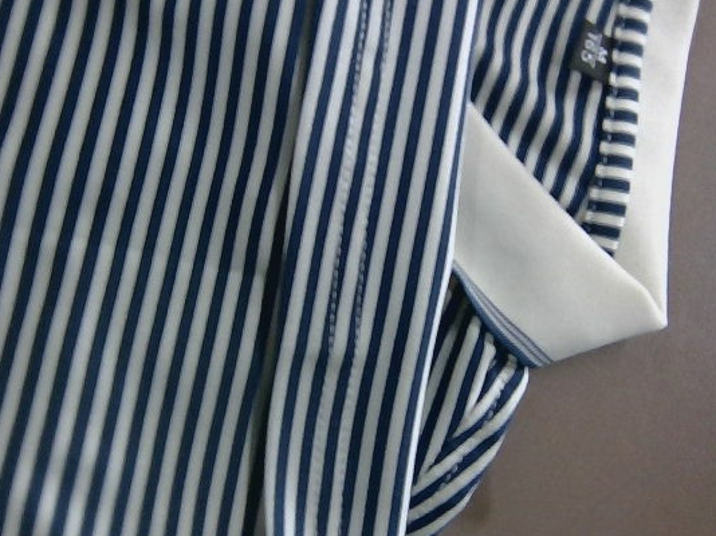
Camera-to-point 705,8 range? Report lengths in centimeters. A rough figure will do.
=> 20
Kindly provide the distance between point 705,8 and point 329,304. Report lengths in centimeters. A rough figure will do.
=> 15
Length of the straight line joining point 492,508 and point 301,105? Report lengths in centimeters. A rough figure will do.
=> 12
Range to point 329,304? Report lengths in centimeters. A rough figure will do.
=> 15
